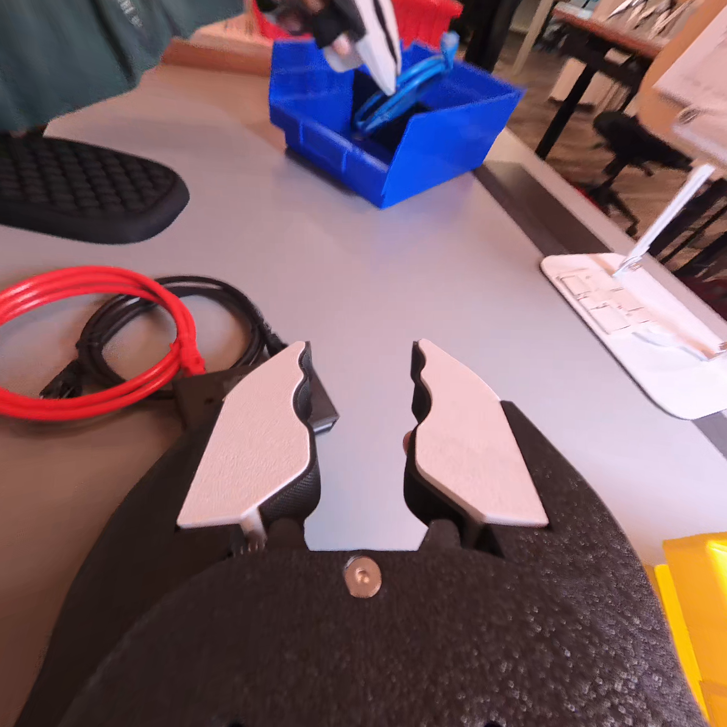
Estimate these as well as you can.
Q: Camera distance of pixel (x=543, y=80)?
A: I'd estimate 451.3 cm.
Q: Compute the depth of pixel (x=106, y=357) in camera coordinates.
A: Roughly 21.2 cm from the viewpoint.
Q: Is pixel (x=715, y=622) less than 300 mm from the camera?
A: Yes.
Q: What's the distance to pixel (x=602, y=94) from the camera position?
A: Roughly 386.8 cm from the viewpoint.
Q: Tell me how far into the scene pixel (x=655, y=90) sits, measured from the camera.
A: I'd estimate 27.3 cm.
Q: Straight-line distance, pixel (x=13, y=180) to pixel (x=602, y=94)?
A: Around 589.0 cm.
